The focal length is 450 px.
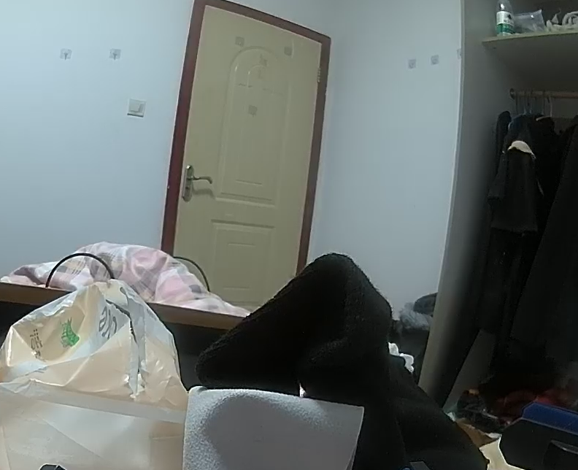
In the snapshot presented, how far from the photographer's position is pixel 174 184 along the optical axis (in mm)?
2070

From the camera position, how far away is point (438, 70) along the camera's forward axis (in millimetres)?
1882

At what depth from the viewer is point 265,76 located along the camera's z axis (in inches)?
89.92

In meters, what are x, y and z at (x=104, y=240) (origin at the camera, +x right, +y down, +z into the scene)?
(-0.824, 0.001, 1.912)

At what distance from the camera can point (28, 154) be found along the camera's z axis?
1.690m

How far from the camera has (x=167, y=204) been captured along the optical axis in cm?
205.7

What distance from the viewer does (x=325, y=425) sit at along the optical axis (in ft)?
0.352

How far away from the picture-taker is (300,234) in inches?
97.48

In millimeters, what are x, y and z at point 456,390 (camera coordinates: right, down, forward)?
(522, 445, 1242)

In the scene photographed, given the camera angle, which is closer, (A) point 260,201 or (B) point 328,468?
(B) point 328,468

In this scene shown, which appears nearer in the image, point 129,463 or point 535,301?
point 129,463

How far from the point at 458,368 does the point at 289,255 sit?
4.460 ft

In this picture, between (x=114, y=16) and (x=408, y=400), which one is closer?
(x=408, y=400)

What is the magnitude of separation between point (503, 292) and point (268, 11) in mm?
1925

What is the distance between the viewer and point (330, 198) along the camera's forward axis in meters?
2.405

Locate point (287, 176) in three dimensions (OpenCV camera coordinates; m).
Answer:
(-0.006, -0.317, 2.401)

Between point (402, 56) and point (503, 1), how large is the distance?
896mm

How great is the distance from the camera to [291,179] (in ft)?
7.924

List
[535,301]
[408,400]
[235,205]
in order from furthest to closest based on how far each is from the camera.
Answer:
[235,205]
[535,301]
[408,400]

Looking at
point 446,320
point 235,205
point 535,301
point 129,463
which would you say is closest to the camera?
point 129,463

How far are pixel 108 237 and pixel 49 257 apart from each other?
11.26 inches

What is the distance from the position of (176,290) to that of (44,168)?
5.274ft

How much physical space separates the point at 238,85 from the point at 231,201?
0.607 m
